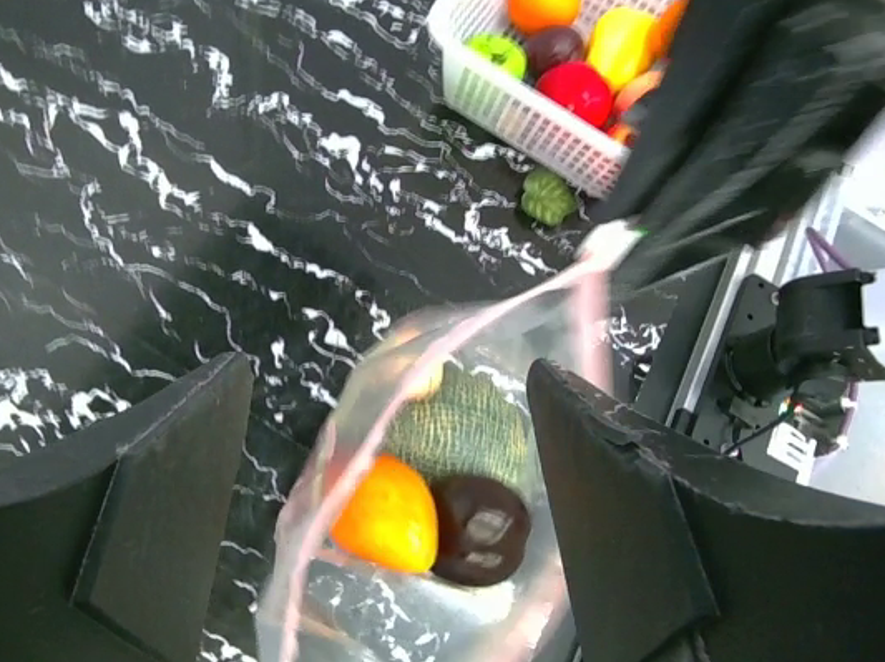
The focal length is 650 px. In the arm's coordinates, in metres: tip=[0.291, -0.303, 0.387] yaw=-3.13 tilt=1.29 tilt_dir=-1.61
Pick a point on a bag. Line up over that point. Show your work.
Bag: at (337, 616)
Going straight down, the gripper lands at: (296, 515)
Gap right in the image ≈ 0.033 m
Gap up in the image ≈ -0.067 m
Image right, in the arm's axes = (cos(yaw), sin(yaw)) = (cos(-3.13), sin(-3.13)) = (-1.000, -0.012)
Image up, in the arm's axes = (-sin(yaw), cos(yaw)) = (0.012, -1.000)
Move = gap right × image right + gap up × image up = 0.033 × (-1.000, -0.012) + (-0.067) × (0.012, -1.000) = (-0.034, 0.067) m
New position = tip + move = (0.291, -0.303) + (-0.034, 0.067) = (0.257, -0.236) m
Distance to move = √((-0.034)² + 0.067²) = 0.075 m
Lined up already (within 0.02 m)? 0.075 ≥ 0.02, so no
